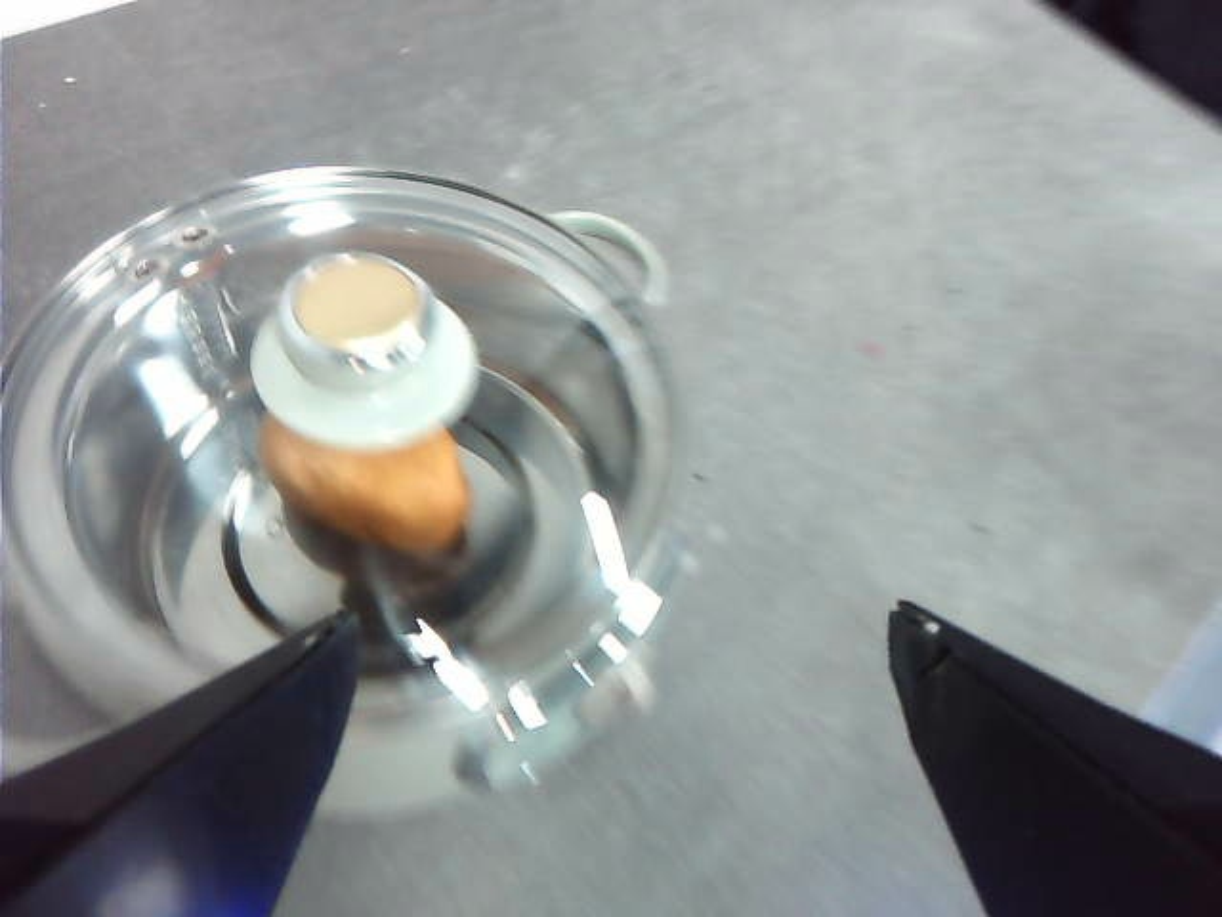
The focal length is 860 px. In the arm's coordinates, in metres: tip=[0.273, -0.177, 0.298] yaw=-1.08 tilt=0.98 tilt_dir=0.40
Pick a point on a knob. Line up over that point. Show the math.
Knob: at (361, 346)
Going straight down, the gripper lands at: (530, 914)
Gap right in the picture ~ -0.070 m
Gap up in the picture ~ 0.126 m
Picture right, in the arm's axes = (cos(yaw), sin(yaw)) = (cos(-1.08), sin(-1.08)) = (0.471, -0.882)
Picture up, in the arm's axes = (-sin(yaw), cos(yaw)) = (0.882, 0.471)
Move = gap right * picture right + gap up * picture up = -0.070 * (0.471, -0.882) + 0.126 * (0.882, 0.471) = (0.078, 0.121) m
Target = tip + move = (0.273, -0.177) + (0.078, 0.121) = (0.351, -0.056) m
Length of the move = sqrt(0.078**2 + 0.121**2) = 0.144 m
Lined up to begin with (within 0.02 m)? 0.144 >= 0.02, so no
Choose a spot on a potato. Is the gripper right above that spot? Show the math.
Potato: at (365, 488)
Going straight down, the gripper lands at: (530, 914)
Gap right in the picture ~ -0.079 m
Gap up in the picture ~ 0.134 m
Picture right, in the arm's axes = (cos(yaw), sin(yaw)) = (cos(-1.08), sin(-1.08)) = (0.471, -0.882)
Picture up, in the arm's axes = (-sin(yaw), cos(yaw)) = (0.882, 0.471)
Move = gap right * picture right + gap up * picture up = -0.079 * (0.471, -0.882) + 0.134 * (0.882, 0.471) = (0.081, 0.133) m
Target = tip + move = (0.273, -0.177) + (0.081, 0.133) = (0.354, -0.044) m
Length of the move = sqrt(0.081**2 + 0.133**2) = 0.156 m
Lined up (within 0.02 m)? 0.156 >= 0.02, so no
